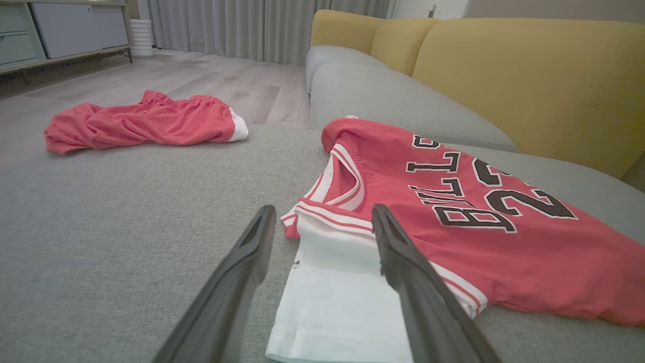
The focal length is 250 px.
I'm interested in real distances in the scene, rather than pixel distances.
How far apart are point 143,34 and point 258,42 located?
1.332 metres

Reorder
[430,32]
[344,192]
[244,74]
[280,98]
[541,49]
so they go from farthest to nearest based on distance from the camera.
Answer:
1. [244,74]
2. [280,98]
3. [430,32]
4. [541,49]
5. [344,192]

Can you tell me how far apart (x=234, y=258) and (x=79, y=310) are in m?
0.155

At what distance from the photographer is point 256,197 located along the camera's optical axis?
246 millimetres

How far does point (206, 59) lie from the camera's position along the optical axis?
116.13 inches

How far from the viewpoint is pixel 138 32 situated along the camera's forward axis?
7.947ft

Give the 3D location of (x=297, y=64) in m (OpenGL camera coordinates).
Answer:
(-0.351, 1.780, -3.410)

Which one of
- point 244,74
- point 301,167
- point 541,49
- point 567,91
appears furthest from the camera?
point 244,74

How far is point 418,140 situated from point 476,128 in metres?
0.526

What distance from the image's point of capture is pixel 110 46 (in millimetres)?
2023

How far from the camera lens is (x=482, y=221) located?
0.221 m

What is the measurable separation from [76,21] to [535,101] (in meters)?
2.744

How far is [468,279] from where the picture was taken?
181mm

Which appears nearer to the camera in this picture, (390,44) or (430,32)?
(430,32)

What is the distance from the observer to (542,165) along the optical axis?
44.1 centimetres

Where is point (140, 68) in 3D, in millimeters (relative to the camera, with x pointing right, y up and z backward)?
(-1647, 1120, -2159)

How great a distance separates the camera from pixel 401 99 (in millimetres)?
771

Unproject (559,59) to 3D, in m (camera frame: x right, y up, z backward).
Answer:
(0.640, 0.361, -0.630)

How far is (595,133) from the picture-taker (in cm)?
59.0

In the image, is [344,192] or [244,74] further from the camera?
[244,74]

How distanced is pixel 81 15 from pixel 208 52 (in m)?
1.752

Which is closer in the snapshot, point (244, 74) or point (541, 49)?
point (541, 49)

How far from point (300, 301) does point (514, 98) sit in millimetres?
945
